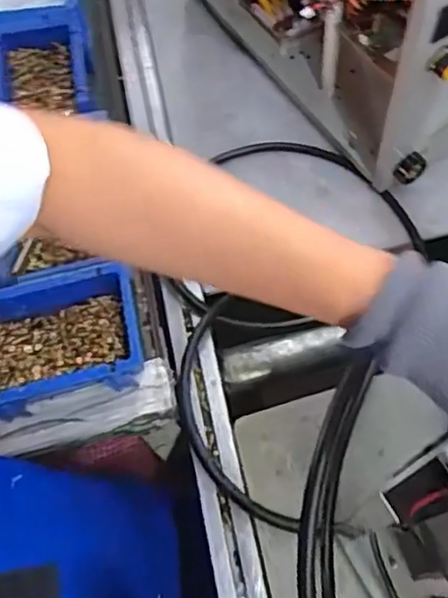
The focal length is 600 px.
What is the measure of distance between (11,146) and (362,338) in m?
0.186

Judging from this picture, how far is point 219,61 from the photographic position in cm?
79.7

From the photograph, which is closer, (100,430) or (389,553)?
(389,553)

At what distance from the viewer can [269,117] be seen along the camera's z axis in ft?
2.479

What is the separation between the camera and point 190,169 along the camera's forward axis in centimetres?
29.9

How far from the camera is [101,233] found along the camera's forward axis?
316 millimetres

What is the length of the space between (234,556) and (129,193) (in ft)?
1.336

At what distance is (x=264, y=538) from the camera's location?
587 millimetres

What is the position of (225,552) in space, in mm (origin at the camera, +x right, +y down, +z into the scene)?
(9, 215, 588)

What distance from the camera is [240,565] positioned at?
588 mm

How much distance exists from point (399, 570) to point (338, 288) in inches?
14.35

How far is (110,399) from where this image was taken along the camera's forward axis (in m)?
0.614

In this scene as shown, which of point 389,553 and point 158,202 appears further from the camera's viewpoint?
point 389,553

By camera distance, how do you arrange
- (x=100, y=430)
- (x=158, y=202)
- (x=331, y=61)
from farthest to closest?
(x=331, y=61) > (x=100, y=430) > (x=158, y=202)

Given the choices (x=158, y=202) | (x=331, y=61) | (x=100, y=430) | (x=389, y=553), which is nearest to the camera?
(x=158, y=202)

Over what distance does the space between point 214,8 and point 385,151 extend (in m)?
0.335

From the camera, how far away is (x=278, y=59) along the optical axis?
0.796 meters

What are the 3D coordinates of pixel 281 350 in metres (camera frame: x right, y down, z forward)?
(0.066, 0.050, 0.660)

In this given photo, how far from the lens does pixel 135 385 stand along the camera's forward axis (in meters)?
0.618

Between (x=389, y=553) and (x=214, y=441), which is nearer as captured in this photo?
(x=389, y=553)

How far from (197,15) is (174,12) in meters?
0.042

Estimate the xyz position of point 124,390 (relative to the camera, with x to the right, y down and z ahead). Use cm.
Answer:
(-8.7, 7.8, 61.7)

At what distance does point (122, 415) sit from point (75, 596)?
0.542 ft
